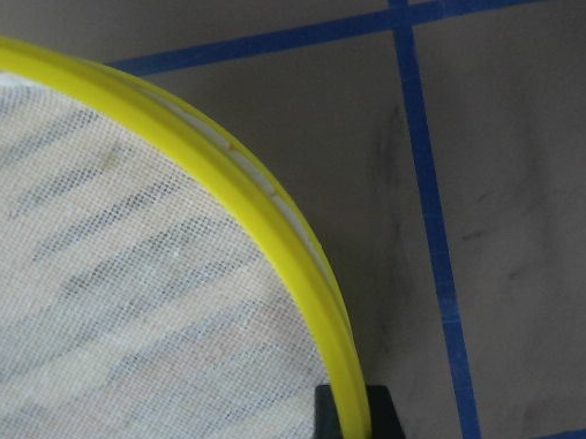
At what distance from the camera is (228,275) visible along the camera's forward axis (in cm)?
15.3

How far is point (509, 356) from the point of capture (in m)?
0.280

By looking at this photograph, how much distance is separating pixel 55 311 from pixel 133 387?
0.104 ft

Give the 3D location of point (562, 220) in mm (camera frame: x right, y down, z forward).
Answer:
(141, 1, 274)

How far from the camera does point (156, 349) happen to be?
0.159 meters

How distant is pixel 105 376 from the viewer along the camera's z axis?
161 mm

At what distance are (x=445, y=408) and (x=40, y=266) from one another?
0.716ft

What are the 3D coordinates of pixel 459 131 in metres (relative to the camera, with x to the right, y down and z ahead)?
(0.086, -0.045, 0.273)

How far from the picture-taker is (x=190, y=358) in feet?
0.519

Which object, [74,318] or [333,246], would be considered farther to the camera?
[333,246]

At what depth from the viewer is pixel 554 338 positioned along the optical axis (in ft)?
0.913

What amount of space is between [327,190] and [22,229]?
0.156 m

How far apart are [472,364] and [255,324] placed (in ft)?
0.566

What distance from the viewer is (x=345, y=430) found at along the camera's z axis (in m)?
0.125

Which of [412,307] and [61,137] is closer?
[61,137]

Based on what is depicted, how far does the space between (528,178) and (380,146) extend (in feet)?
0.261

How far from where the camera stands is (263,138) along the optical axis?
0.277 metres

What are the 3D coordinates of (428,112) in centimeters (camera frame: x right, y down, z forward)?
(7.0, -5.6, 27.3)

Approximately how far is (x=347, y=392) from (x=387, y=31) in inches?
8.05

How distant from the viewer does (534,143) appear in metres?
0.272
